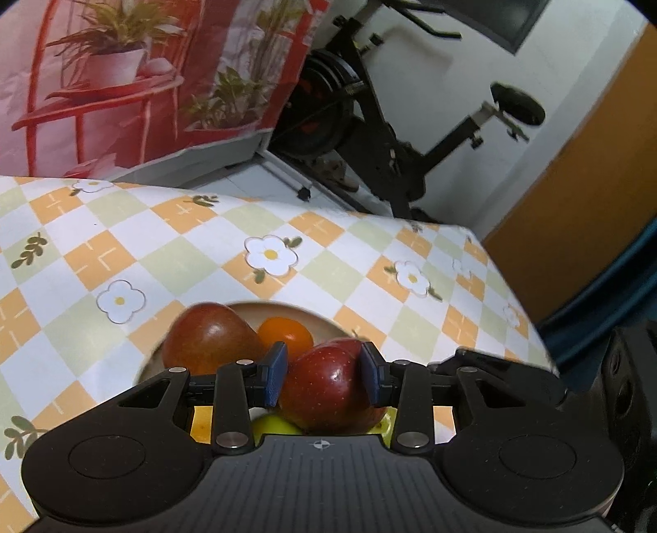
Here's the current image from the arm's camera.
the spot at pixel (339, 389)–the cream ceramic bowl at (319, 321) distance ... 4.4 inches
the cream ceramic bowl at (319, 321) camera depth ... 9.8 inches
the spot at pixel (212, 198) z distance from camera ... 13.3 inches
